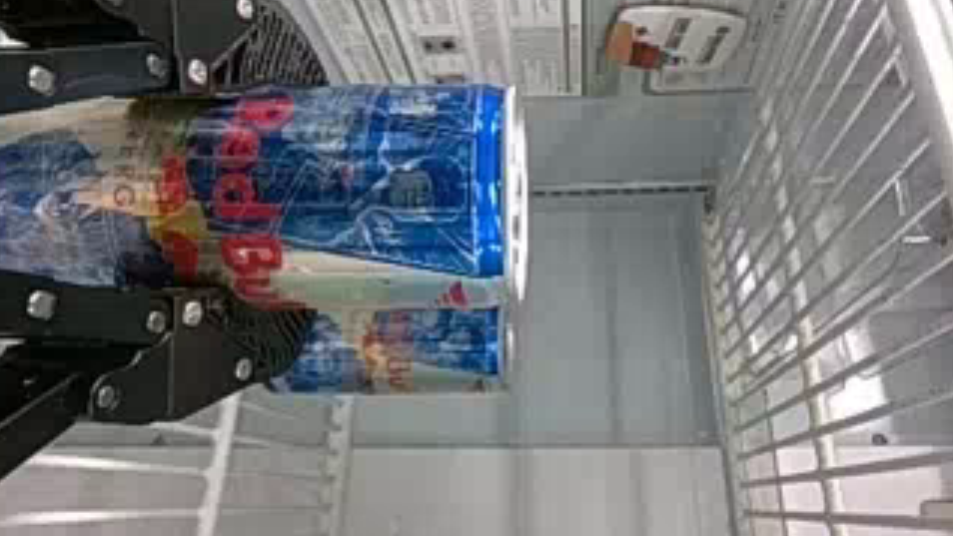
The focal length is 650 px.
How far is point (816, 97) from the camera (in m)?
0.29
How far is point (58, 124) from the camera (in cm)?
15.2
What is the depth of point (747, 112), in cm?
39.3
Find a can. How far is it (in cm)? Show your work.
Pixel: (328, 199)
Edges: (256, 91), (256, 303)
Size in pixels = 303 − 91 = 212 px
Actual size ≈ 5.0 cm
Distance = focal length × actual size / size in pixels = 650 × 5.0 / 212 = 15.3 cm
